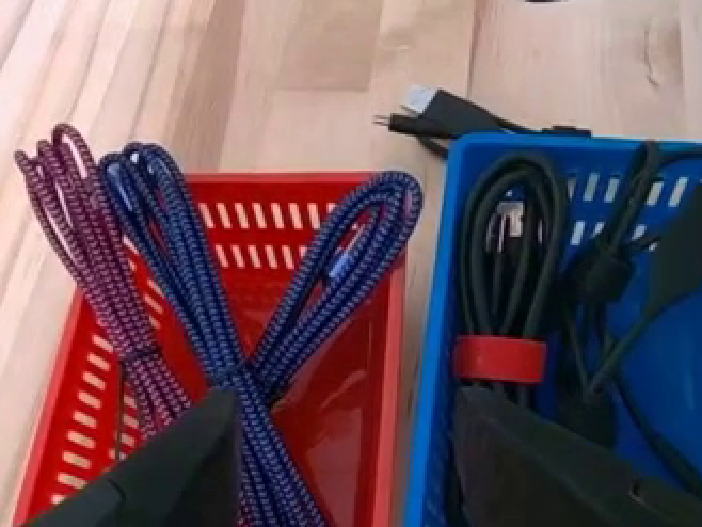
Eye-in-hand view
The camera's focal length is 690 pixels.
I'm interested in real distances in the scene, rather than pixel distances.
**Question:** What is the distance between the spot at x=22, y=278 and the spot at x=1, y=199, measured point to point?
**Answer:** Approximately 2 inches

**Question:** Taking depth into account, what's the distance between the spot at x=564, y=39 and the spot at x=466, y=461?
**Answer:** Approximately 11 inches

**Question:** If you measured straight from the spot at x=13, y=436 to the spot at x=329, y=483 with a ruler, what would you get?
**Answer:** Approximately 5 inches

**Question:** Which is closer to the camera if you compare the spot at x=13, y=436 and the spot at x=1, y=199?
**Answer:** The spot at x=13, y=436

